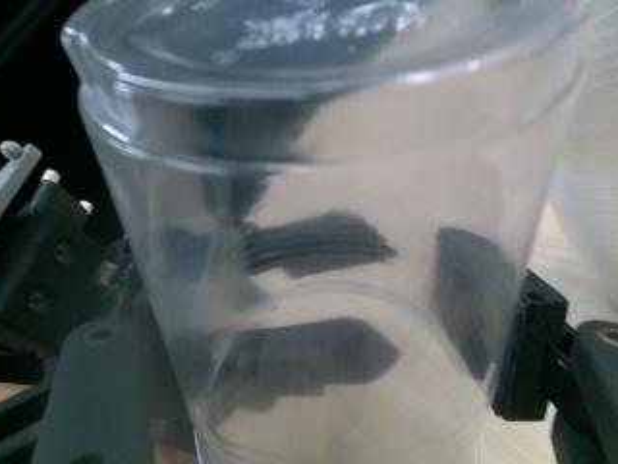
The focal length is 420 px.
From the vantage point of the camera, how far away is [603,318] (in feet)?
0.65

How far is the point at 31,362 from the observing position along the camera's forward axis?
142mm

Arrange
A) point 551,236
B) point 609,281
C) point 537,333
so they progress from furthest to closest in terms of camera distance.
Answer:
point 551,236 → point 609,281 → point 537,333

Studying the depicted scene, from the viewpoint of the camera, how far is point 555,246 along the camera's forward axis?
9.15 inches

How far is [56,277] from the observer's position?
0.14 m

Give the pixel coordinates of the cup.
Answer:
[319,223]

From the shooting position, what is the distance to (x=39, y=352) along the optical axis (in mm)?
138

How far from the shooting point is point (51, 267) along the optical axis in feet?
0.47

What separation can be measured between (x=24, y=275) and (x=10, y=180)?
1.23 inches

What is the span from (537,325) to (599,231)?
4.08 inches

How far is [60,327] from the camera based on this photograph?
14.4 cm

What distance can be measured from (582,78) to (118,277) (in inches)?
6.30

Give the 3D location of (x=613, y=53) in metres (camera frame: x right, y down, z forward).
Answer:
(0.075, -0.044, 0.106)

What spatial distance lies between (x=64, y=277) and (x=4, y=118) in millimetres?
1114

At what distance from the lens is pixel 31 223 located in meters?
0.14

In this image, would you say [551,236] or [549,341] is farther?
[551,236]

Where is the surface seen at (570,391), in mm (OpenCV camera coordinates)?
(43, 26, 70)
